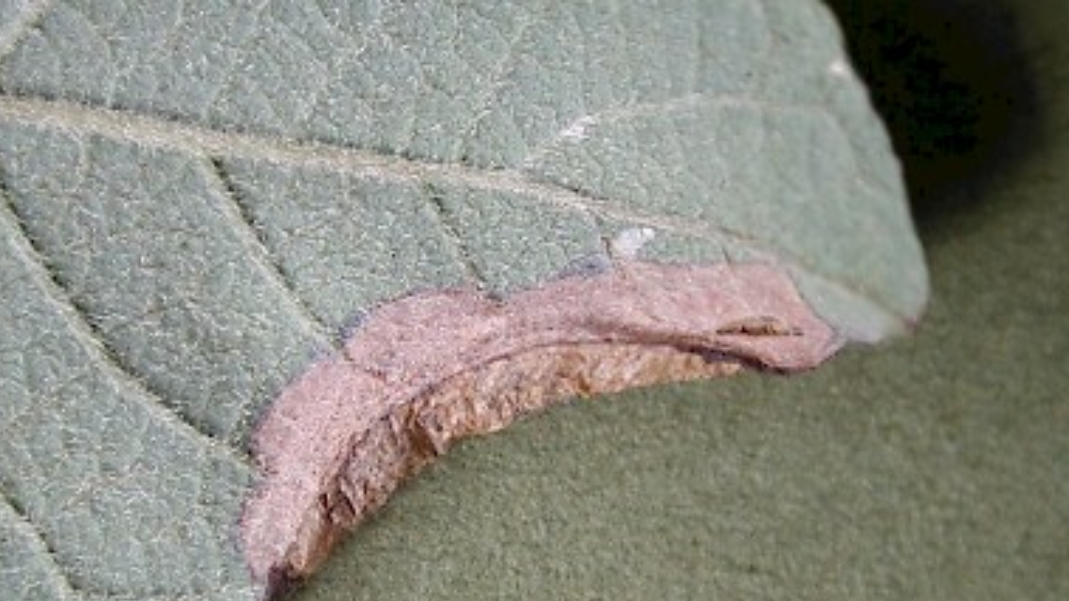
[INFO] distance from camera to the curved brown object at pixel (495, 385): 78mm.
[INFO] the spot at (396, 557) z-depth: 89mm.
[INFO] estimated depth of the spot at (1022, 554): 93mm.
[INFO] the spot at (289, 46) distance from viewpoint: 73mm.
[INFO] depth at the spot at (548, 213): 73mm.
